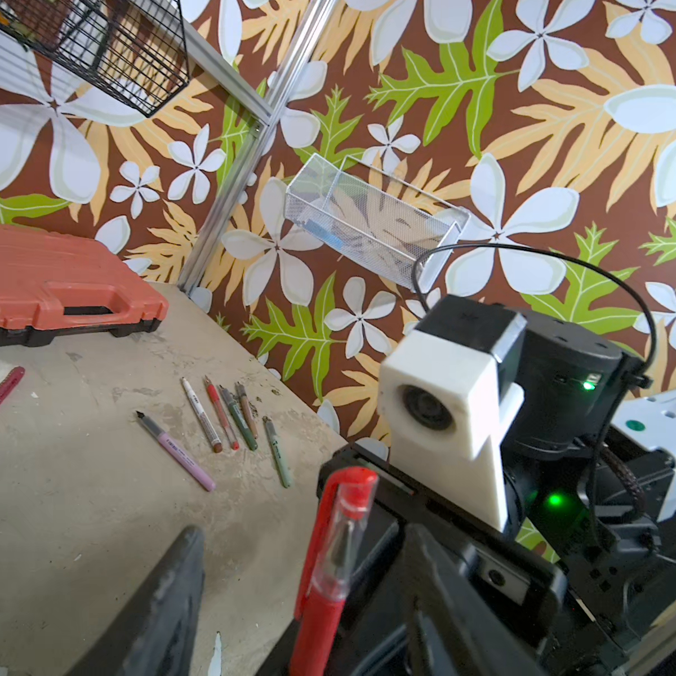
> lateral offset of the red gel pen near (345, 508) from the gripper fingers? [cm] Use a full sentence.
With respect to the gripper tips, the lateral displacement of the red gel pen near (345, 508) is 1.1 centimeters right.
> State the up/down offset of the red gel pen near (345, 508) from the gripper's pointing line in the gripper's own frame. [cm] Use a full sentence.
The up/down move of the end effector in its own frame that lines it up with the red gel pen near (345, 508) is 0.4 centimeters up.
